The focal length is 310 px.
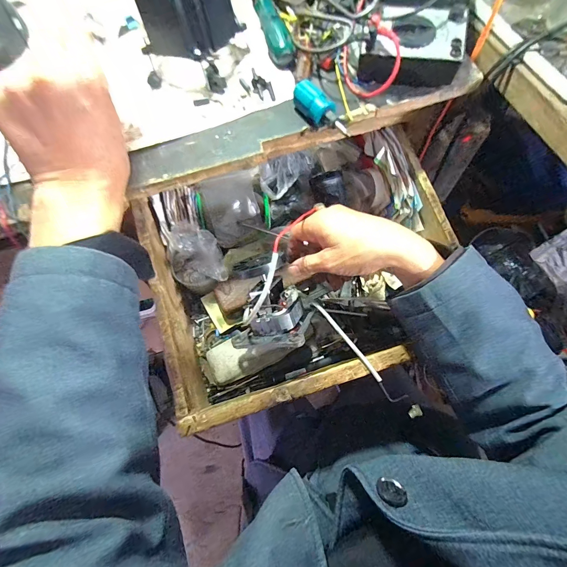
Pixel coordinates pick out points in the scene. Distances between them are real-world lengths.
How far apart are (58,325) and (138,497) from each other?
0.422ft

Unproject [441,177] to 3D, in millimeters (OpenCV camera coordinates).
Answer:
(273, -184, 538)

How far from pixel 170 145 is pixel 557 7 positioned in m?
0.461

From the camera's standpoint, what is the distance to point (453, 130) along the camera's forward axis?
445mm

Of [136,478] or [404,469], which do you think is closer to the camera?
[136,478]

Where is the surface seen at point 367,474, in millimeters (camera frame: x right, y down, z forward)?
(65, 148, 240)

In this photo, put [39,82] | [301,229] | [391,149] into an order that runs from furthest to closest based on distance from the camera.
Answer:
1. [391,149]
2. [301,229]
3. [39,82]

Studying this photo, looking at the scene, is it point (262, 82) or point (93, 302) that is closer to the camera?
point (93, 302)

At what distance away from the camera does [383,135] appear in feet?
1.456

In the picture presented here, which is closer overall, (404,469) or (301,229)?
(404,469)

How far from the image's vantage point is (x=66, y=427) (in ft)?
0.630

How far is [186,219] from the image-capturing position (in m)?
0.460

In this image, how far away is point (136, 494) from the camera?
211 mm

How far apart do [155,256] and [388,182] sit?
344 mm

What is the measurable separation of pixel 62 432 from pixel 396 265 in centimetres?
29.1

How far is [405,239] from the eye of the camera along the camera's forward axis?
32.1cm

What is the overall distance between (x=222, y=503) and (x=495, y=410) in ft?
2.886

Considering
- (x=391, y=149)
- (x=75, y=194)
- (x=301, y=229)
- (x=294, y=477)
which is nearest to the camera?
(x=75, y=194)

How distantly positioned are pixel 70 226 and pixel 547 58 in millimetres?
508

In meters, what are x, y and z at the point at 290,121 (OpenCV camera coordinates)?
(0.007, -0.183, 0.351)

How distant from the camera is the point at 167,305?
1.331 feet

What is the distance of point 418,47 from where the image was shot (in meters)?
0.330

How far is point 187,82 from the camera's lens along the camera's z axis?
1.263 ft
